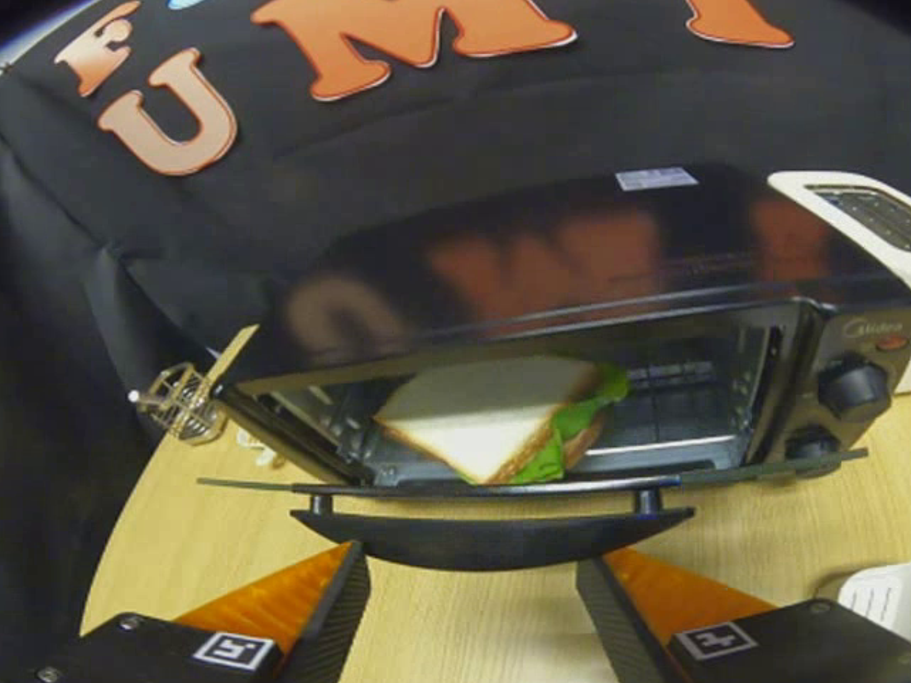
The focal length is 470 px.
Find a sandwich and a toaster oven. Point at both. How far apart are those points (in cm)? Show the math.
Sandwich: at (502, 416), depth ~ 30.7 cm
Toaster oven: at (654, 270), depth ~ 18.8 cm
Offset across the image ~ 10.0 cm
Depth offset = 30.7 - 18.8 = 11.9 cm
Total distance = sqrt(offset across the image**2 + depth offset**2) = sqrt(10.0**2 + 11.9**2) = 15.5 cm
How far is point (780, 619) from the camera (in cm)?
7.2
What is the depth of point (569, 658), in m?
0.24
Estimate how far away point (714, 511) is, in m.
0.27
